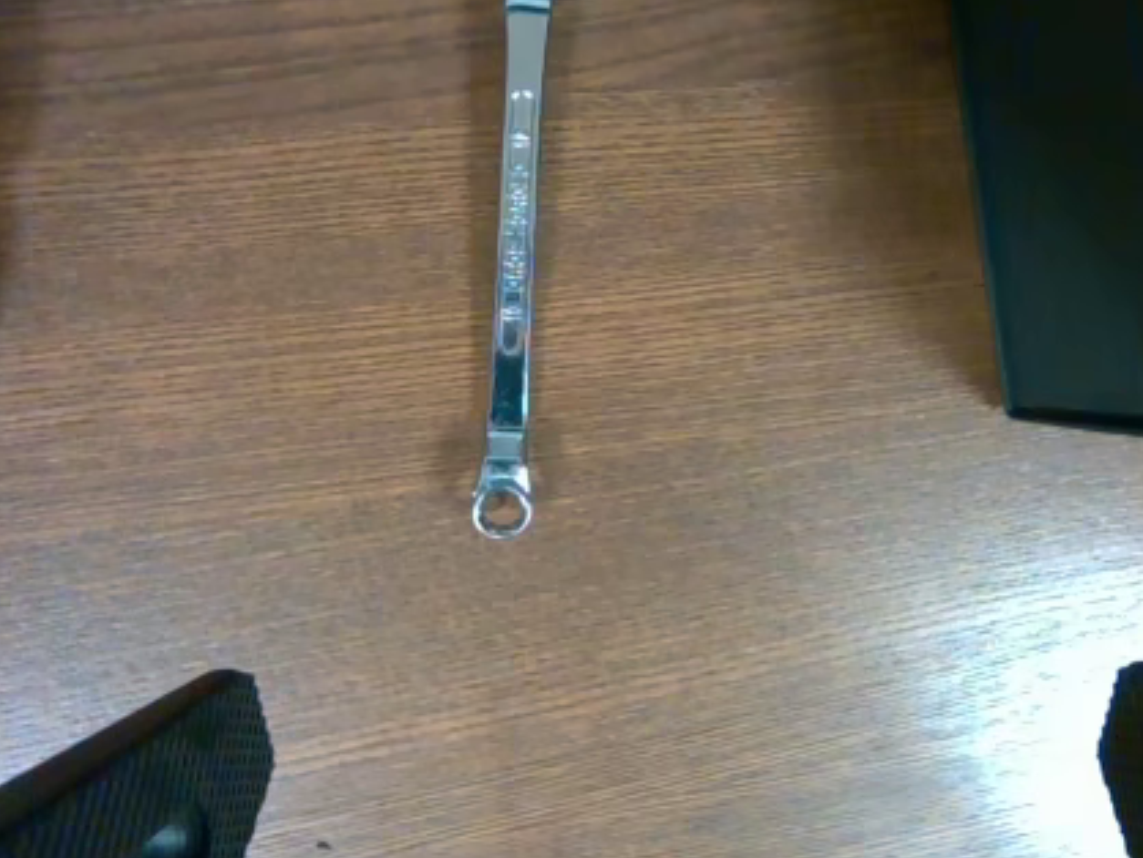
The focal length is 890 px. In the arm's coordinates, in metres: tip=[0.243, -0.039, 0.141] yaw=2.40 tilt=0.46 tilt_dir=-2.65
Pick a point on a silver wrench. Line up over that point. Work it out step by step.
Silver wrench: pixel (509, 498)
Going straight down, the gripper lands at: (599, 507)
Offset right in the picture: about -0.025 m
Offset up in the picture: about 0.003 m
Picture right, in the arm's axes = (cos(yaw), sin(yaw)) = (cos(2.40), sin(2.40)) = (-0.737, 0.675)
Picture up, in the arm's axes = (-sin(yaw), cos(yaw)) = (-0.675, -0.737)
Move = offset right * picture right + offset up * picture up = -0.025 * (-0.737, 0.675) + 0.003 * (-0.675, -0.737) = (0.016, -0.019) m
Target = tip + move = (0.243, -0.039) + (0.016, -0.019) = (0.259, -0.058) m
Distance to move = sqrt(0.016^2 + (-0.019)^2) = 0.025 m
Lined up before the move (within 0.02 m)? 0.025 >= 0.02, so no
